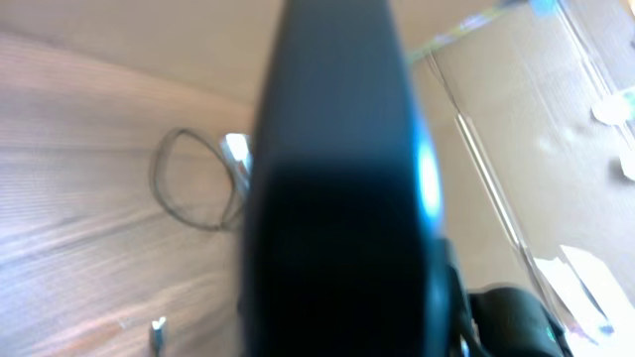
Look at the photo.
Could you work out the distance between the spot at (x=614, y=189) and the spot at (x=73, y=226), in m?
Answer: 1.070 meters
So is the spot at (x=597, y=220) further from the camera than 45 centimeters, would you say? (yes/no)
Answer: yes
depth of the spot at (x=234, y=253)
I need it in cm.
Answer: 57.7 centimeters
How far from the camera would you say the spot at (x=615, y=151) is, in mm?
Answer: 763 millimeters
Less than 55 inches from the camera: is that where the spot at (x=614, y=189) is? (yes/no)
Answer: yes
